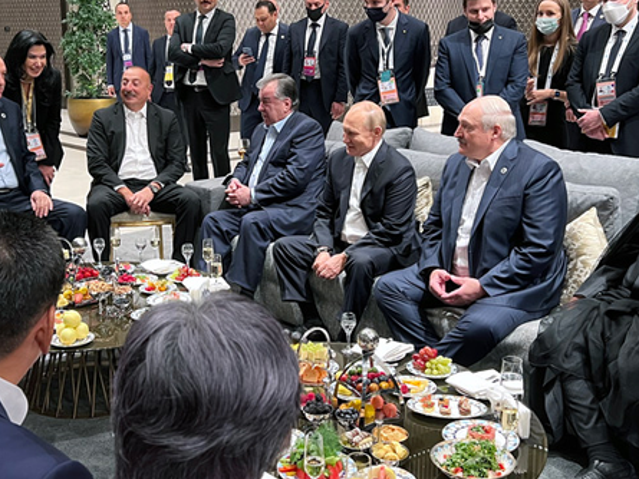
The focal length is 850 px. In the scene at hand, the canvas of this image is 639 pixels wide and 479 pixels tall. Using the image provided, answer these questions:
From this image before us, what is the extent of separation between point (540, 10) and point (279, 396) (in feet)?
17.5

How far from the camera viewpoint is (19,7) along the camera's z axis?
514 inches

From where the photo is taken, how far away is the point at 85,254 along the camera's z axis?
435 centimetres

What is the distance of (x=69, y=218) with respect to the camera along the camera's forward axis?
16.8 feet

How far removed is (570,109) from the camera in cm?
551

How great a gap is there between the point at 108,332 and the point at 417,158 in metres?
2.20

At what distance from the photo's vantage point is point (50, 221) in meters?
5.10

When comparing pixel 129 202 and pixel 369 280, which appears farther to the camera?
pixel 129 202

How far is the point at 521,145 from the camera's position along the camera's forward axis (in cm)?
390

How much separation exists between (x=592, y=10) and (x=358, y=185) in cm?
352

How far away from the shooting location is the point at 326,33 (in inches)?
266

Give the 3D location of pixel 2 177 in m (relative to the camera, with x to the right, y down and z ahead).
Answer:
(-1.88, -0.37, 4.90)

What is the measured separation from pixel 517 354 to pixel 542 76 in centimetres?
287

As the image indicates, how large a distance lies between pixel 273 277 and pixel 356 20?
23.8 feet

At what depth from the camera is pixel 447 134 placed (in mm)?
5970

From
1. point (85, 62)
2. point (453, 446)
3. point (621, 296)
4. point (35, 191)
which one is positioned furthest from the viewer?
point (85, 62)

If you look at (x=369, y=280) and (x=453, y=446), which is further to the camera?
(x=369, y=280)

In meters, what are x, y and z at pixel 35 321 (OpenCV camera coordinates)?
(-0.50, 0.14, 1.47)

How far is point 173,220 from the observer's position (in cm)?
537

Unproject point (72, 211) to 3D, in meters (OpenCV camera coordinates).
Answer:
(-1.52, -0.17, 5.13)

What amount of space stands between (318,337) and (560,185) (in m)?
1.47

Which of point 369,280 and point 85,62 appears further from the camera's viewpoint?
point 85,62

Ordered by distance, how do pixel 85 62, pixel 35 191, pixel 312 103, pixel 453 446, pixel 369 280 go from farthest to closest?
pixel 85 62 > pixel 312 103 > pixel 35 191 > pixel 369 280 > pixel 453 446
